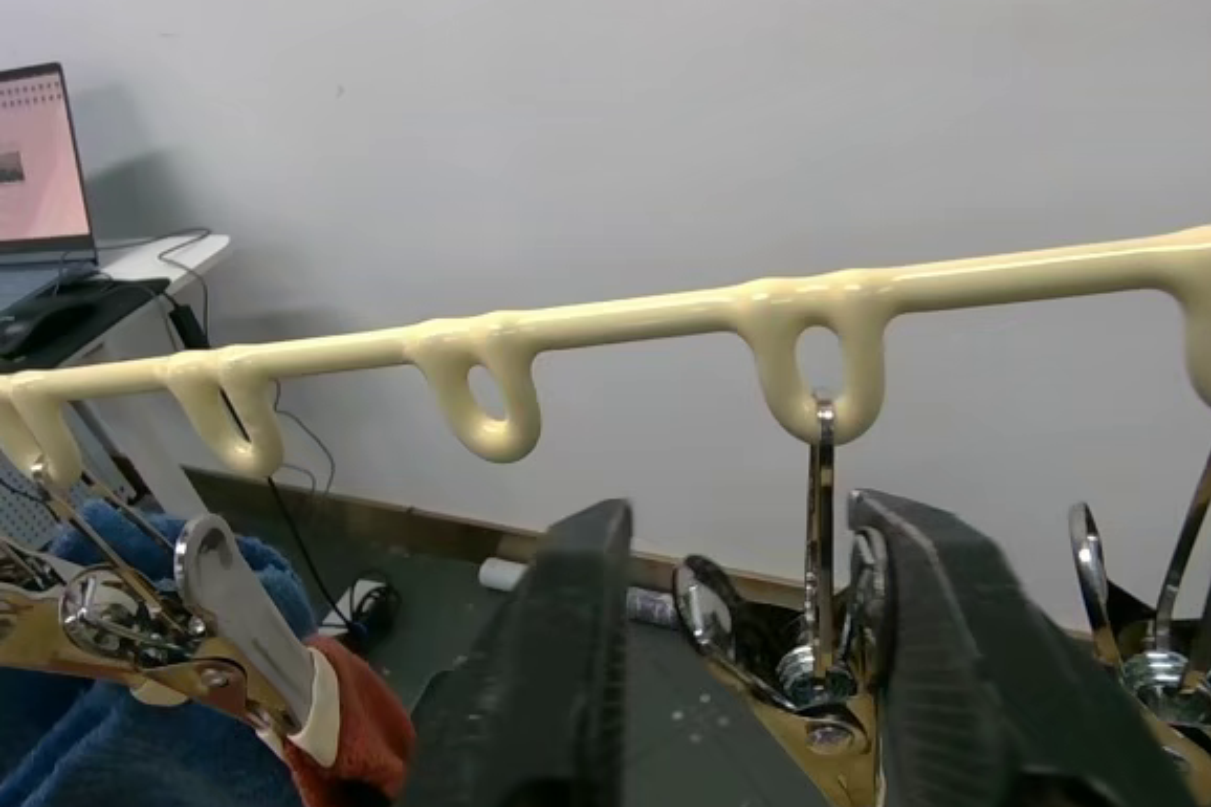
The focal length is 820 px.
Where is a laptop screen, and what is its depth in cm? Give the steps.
Position in the image: (32, 154)
Opposite edges: (47, 63), (47, 252)
Size in pixels = 252 − 63 = 189 px
Real size ≈ 22.3 cm
Distance from the camera = focal length × real size / size in pixels = 820 × 22.3 / 189 = 96.8 cm
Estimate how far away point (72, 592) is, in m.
0.134
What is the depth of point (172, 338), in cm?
100.4
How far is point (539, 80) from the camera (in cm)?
81.9
